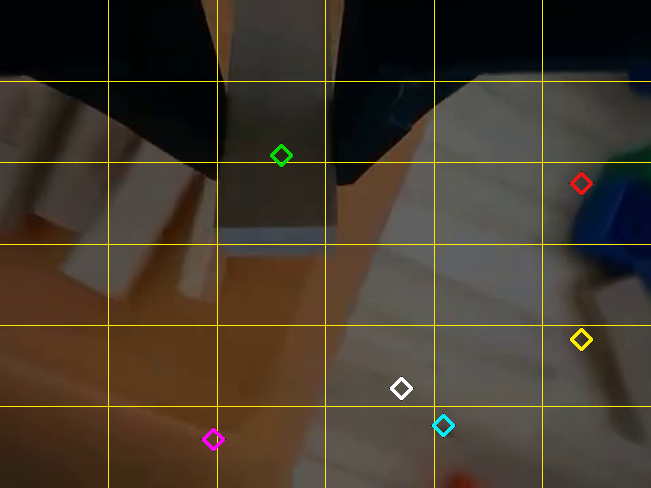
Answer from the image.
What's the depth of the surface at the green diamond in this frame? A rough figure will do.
~9 cm

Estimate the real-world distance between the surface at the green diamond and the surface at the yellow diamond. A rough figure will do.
~19 cm

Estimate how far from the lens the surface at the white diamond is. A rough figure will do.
~20 cm

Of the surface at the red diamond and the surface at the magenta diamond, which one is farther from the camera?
the surface at the red diamond

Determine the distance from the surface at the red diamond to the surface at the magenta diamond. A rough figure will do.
~21 cm

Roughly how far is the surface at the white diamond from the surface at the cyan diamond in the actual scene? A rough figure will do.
~3 cm

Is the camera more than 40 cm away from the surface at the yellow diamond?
no

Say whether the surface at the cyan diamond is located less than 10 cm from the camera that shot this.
no

